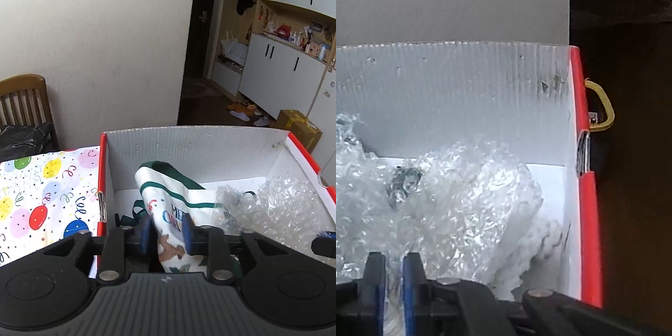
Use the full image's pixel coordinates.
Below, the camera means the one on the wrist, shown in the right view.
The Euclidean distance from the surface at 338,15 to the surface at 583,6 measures 64 inches.
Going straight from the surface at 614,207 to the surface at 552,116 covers 41 inches.
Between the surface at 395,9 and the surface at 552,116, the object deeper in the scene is the surface at 395,9.
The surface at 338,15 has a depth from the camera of 41 inches.
